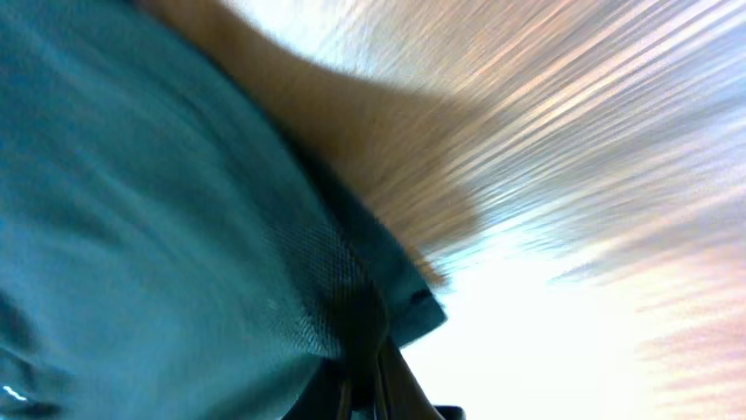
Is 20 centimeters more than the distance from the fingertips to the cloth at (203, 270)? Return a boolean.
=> True
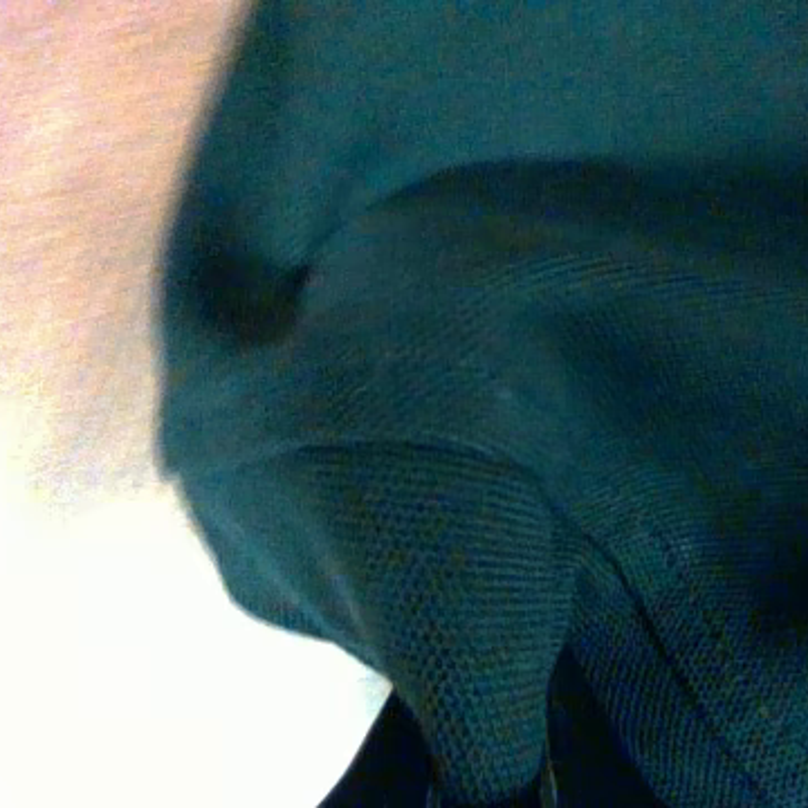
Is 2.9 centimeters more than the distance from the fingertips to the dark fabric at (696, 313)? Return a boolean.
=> False
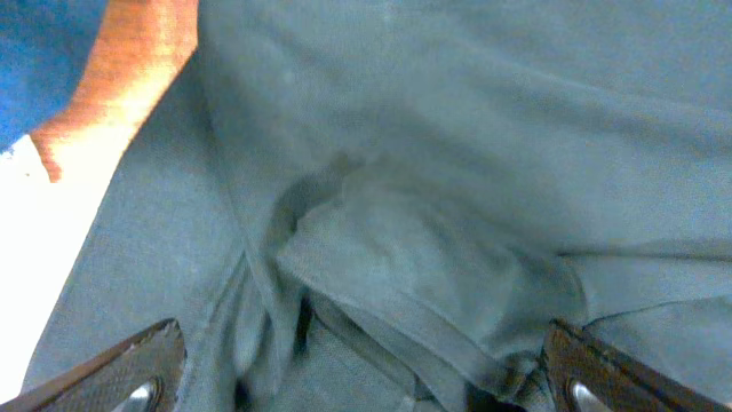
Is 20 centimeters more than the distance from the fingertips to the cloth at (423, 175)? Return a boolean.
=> True
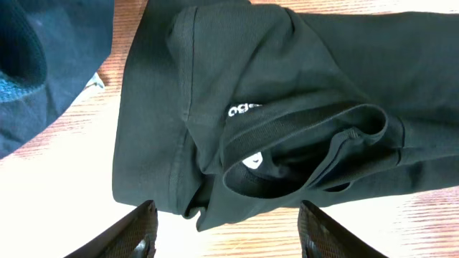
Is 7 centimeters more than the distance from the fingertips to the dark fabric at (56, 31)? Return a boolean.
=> False
